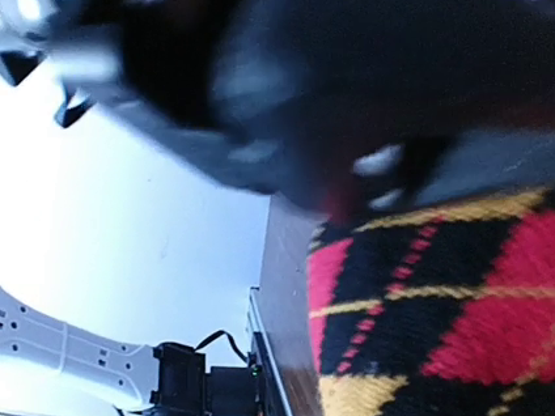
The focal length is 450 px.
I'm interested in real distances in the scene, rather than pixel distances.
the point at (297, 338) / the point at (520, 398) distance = 33 cm
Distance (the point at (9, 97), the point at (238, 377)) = 50 cm
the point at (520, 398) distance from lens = 7 cm
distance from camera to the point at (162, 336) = 68 cm
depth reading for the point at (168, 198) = 63 cm
